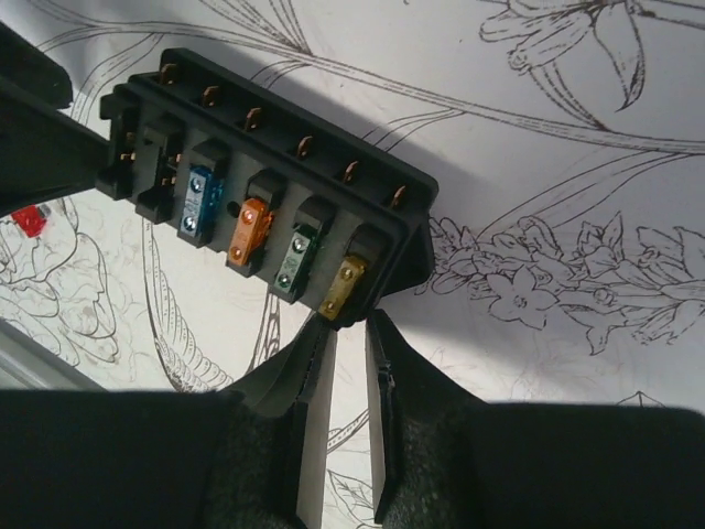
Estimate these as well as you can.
(1) Can you tell me whether the fuse box or the red fuse at (30, 217) is closer to the camera?
a: the red fuse
b: the fuse box
Solution: b
(2) what length is the fuse box
a: 108mm
b: 186mm
c: 63mm
Solution: a
(3) width of the fuse box?
a: 5mm
b: 24mm
c: 51mm
d: 11mm
Solution: c
